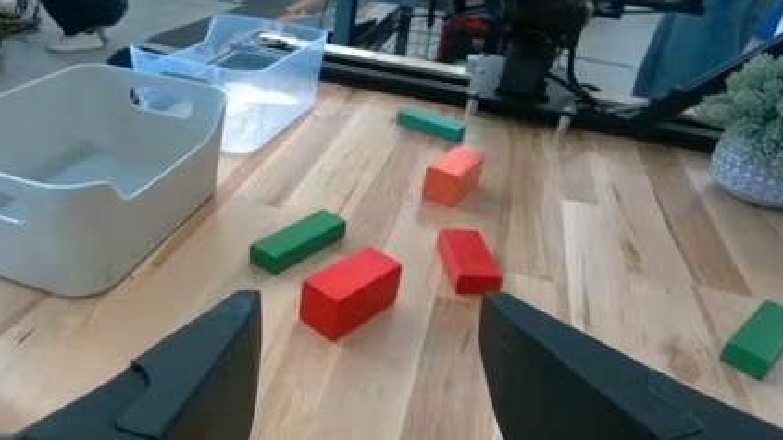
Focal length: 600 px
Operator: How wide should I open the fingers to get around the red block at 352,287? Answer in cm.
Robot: about 3.9 centimeters
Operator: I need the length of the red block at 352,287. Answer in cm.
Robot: about 6.9 centimeters
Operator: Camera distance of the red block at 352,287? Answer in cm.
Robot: about 34.9 centimeters
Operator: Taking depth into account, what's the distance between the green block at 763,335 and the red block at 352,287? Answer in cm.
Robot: about 25.7 centimeters
